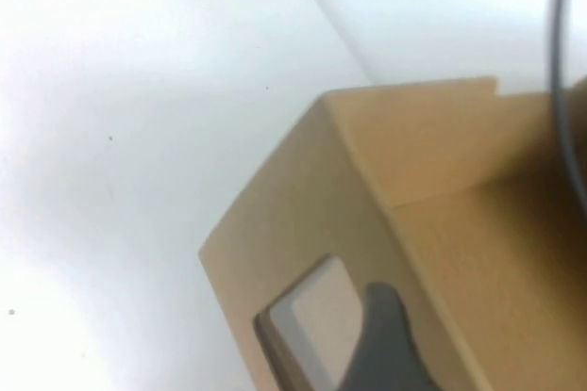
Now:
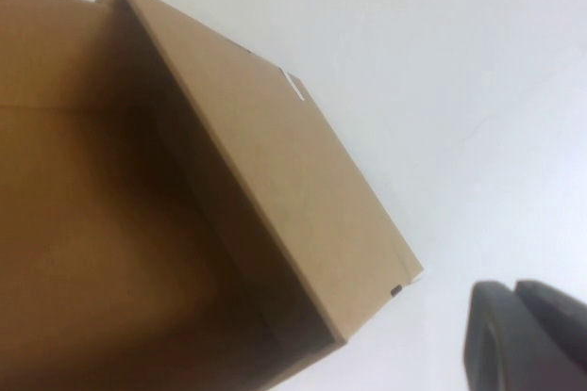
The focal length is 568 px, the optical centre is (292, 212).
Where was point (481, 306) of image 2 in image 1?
on the gripper
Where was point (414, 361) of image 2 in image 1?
out of view
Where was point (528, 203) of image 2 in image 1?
out of view
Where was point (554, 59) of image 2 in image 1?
out of view
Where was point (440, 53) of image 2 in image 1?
out of view
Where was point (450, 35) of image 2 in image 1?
out of view
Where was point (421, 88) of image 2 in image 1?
out of view
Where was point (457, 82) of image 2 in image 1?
out of view
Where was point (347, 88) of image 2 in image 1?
out of view
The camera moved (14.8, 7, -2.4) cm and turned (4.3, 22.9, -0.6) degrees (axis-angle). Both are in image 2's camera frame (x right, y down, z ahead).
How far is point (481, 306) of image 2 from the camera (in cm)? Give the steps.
In image 1: it moves with the camera, so can't triangulate
Estimated depth ≈ 10.7 cm
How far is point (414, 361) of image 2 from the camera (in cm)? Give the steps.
In image 1: out of view, so can't triangulate
Estimated depth ≈ 63.6 cm
